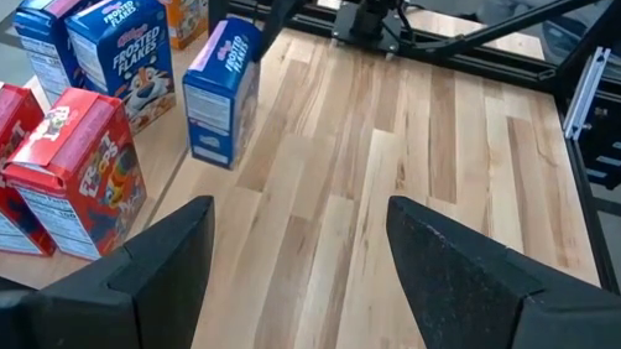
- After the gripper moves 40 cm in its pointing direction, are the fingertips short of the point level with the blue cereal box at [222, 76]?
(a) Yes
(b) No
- (b) No
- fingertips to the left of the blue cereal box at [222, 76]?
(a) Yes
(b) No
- (b) No
